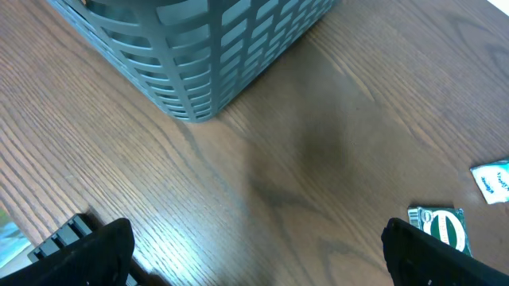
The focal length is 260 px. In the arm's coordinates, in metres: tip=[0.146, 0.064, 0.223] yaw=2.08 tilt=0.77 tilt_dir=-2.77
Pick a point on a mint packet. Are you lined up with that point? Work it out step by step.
Mint packet: pixel (490, 174)
Spot straight below the gripper: (229, 227)
Error right in the picture ≈ 0.359 m
Error up in the picture ≈ 0.075 m
Picture right, in the arm's axes = (cos(yaw), sin(yaw)) = (cos(2.08), sin(2.08)) = (-0.487, 0.873)
Picture up, in the arm's axes = (-sin(yaw), cos(yaw)) = (-0.873, -0.487)
Move = error right · picture right + error up · picture up = 0.359 · (-0.487, 0.873) + 0.075 · (-0.873, -0.487) = (-0.240, 0.277) m
Target = tip + move = (0.146, 0.064) + (-0.240, 0.277) = (-0.094, 0.341) m
Length of the move = √((-0.240)² + 0.277²) = 0.367 m
Lined up (within 0.02 m)? 0.367 ≥ 0.02, so no
